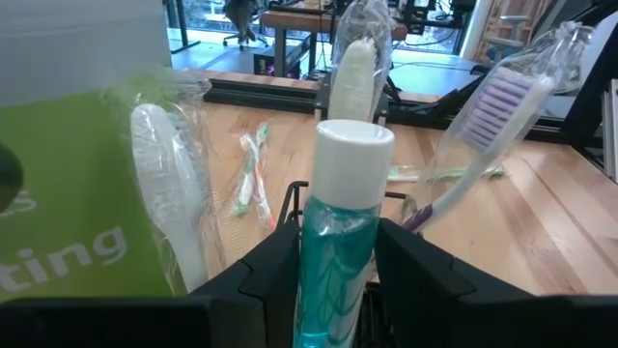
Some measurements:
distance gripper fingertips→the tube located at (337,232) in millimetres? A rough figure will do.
20 mm in a straight line.
